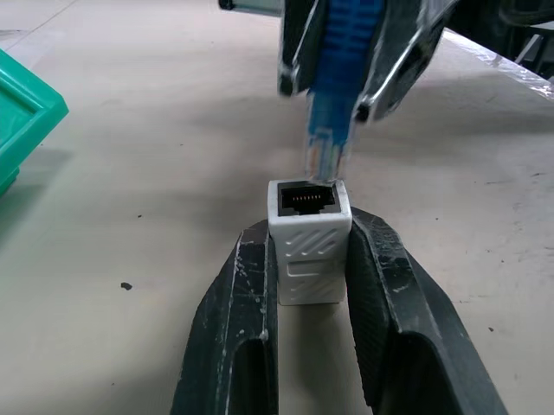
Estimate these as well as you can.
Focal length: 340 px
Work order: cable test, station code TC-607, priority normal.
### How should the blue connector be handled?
Gently, keeping it straight and aligned.

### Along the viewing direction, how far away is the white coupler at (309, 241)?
That's 3 inches.

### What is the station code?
TC-607

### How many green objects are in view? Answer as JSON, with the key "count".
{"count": 1}

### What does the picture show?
A black gripper holds a small white block with a socket in its top while a blue connector with a clear tip is held just above it, over a pale tabletop.

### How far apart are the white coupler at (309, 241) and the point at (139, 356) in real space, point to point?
Best guess: 2 inches.

